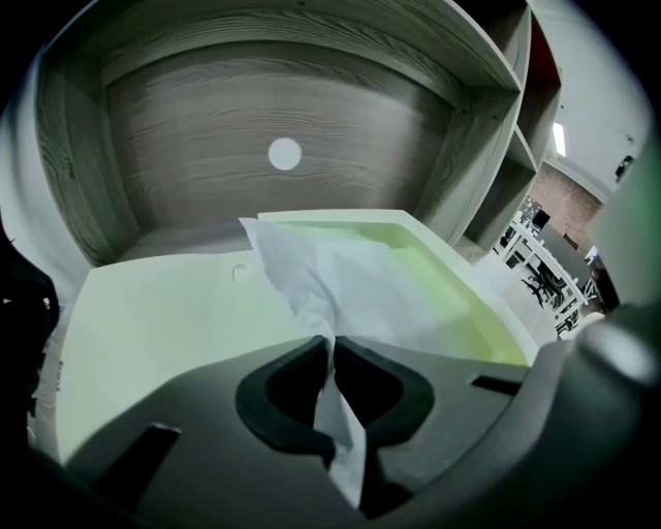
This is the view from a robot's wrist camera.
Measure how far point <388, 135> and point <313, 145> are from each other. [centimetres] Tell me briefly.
Close to 13.9 centimetres.
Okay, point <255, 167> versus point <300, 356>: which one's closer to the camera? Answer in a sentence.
That's point <300, 356>.
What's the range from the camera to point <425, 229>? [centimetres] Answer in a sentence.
It's roughly 22.0 centimetres from the lens.
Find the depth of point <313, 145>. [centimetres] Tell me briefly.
Close to 21.4 centimetres.
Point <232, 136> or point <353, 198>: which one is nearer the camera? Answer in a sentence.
Point <232, 136> sits closer.
